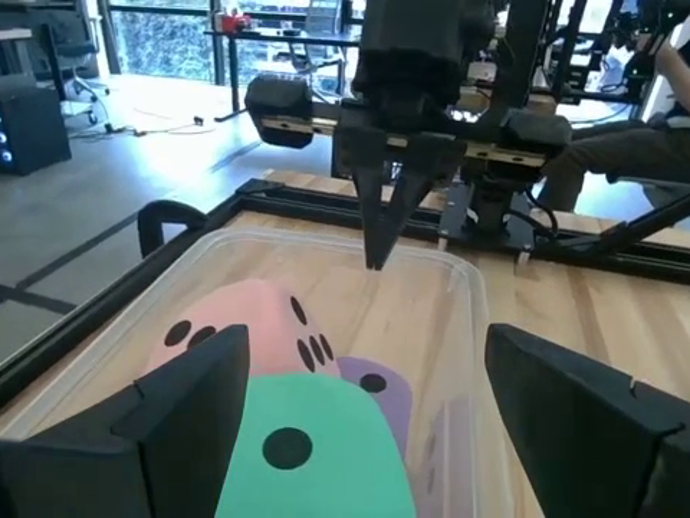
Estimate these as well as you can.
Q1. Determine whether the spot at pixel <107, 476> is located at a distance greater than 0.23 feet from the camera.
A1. no

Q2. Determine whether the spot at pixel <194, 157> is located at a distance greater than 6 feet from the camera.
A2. yes

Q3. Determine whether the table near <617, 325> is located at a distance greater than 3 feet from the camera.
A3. no

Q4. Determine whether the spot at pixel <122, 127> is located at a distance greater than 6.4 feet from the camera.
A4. yes

